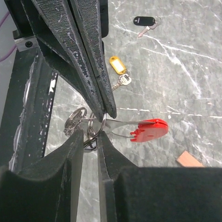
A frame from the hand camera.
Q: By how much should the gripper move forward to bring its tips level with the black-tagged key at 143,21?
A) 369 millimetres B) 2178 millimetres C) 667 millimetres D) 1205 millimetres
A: A
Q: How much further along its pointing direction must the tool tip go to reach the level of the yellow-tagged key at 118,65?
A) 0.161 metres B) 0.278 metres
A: B
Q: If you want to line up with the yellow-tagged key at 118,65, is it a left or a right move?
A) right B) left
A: A
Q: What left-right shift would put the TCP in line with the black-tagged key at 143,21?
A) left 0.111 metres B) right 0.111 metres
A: B
